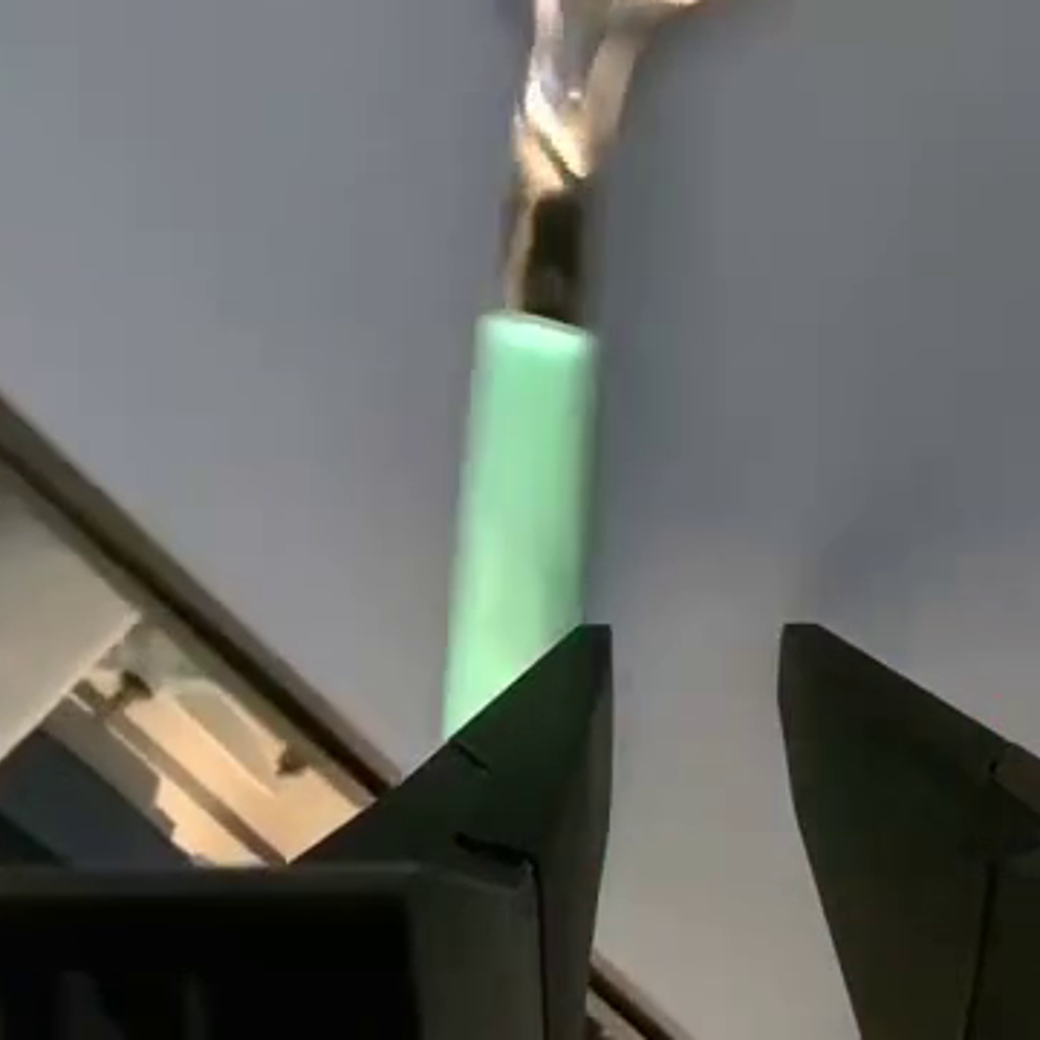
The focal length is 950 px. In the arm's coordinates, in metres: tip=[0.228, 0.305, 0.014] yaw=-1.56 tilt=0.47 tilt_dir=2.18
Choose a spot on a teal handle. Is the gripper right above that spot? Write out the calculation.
Teal handle: pixel (521, 550)
Where the gripper would land: (756, 607)
Error right in the picture: about -0.028 m
Error up in the picture: about 0.007 m
Picture right, in the arm's axes = (cos(yaw), sin(yaw)) = (cos(-1.56), sin(-1.56)) = (0.011, -1.000)
Picture up, in the arm's axes = (-sin(yaw), cos(yaw)) = (1.000, 0.011)
Move = error right * picture right + error up * picture up = -0.028 * (0.011, -1.000) + 0.007 * (1.000, 0.011) = (0.007, 0.028) m
New position = tip + move = (0.228, 0.305) + (0.007, 0.028) = (0.235, 0.333) m
Length of the move = sqrt(0.007^2 + 0.028^2) = 0.029 m
Lined up (within 0.02 m)? 0.029 >= 0.02, so no
